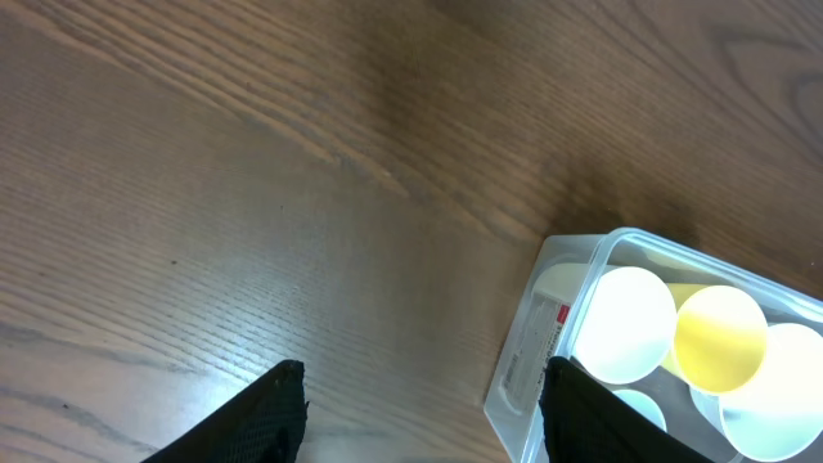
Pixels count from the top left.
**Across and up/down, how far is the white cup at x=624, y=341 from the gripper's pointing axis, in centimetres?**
13.9 centimetres to the right, then 11.4 centimetres down.

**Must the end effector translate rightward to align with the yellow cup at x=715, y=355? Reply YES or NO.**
YES.

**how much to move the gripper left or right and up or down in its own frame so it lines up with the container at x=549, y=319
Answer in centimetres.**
9.3 centimetres to the right, then 10.7 centimetres down.

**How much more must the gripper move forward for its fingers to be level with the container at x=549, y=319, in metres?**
0.161 metres.

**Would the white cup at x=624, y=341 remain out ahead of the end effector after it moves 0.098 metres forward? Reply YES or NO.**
YES.

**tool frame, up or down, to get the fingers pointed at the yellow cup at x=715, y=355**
Down.

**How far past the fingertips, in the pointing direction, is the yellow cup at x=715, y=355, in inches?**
6.3 inches.

